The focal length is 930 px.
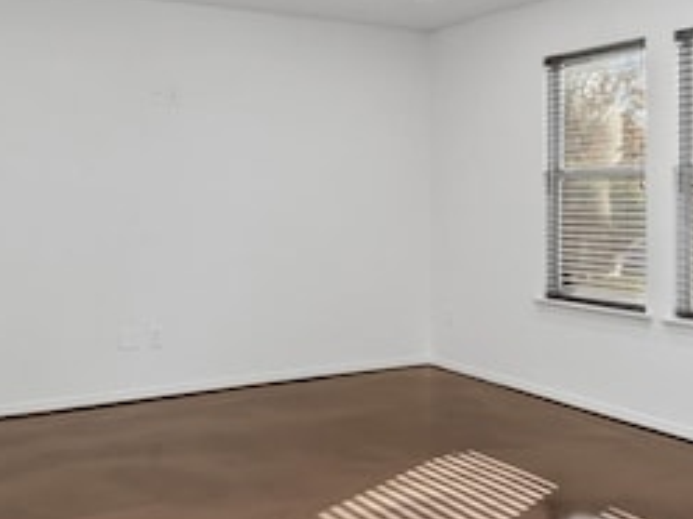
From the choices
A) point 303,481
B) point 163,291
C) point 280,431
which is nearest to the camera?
point 303,481

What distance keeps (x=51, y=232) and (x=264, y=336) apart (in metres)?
1.52

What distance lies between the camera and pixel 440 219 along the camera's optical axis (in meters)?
6.96

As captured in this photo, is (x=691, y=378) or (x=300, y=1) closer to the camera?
(x=691, y=378)

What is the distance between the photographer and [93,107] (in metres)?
5.90

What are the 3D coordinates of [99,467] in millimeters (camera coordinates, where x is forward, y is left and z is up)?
(4657, 1136, -974)

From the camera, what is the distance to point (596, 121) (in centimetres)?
549

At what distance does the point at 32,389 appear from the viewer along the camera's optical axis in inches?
230

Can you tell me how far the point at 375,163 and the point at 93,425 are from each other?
8.69 feet

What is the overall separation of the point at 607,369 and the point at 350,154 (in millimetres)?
2477

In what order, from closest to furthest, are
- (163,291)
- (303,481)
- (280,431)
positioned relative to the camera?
(303,481)
(280,431)
(163,291)

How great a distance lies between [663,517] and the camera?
3.66 m

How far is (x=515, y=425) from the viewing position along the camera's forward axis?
521cm

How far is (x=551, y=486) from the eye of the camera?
4.10 m

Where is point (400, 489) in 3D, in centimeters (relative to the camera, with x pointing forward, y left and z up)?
(415, -25, -101)

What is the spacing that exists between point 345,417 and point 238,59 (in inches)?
97.9

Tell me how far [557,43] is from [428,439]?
2548mm

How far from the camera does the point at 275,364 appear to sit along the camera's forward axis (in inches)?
258

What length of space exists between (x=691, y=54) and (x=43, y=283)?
3955mm

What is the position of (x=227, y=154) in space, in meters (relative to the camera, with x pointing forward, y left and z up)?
(6.31, 0.76, 0.70)

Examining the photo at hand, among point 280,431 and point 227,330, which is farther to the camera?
point 227,330

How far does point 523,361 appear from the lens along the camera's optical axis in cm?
608

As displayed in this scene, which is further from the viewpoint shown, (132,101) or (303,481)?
(132,101)
